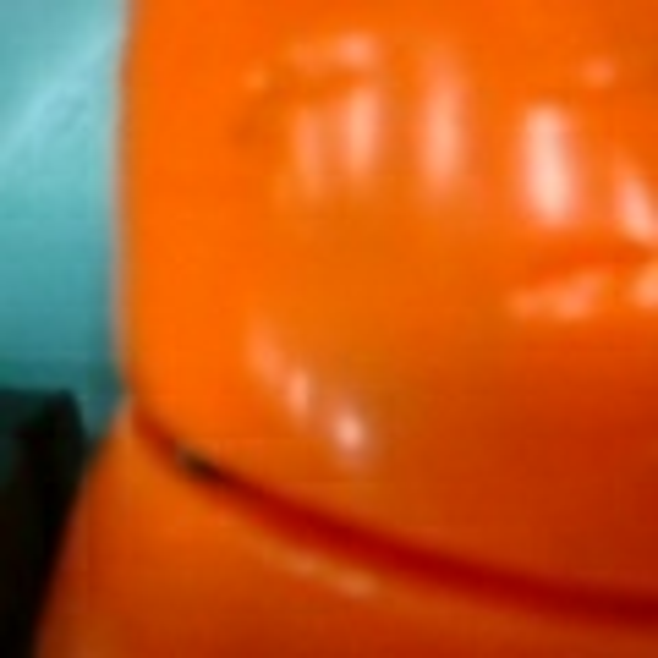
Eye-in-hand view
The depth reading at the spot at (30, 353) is 6.2 cm.
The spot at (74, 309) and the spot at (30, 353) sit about 0.5 cm from each other.
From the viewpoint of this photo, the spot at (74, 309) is 6.1 cm away.
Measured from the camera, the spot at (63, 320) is 6.1 cm away.
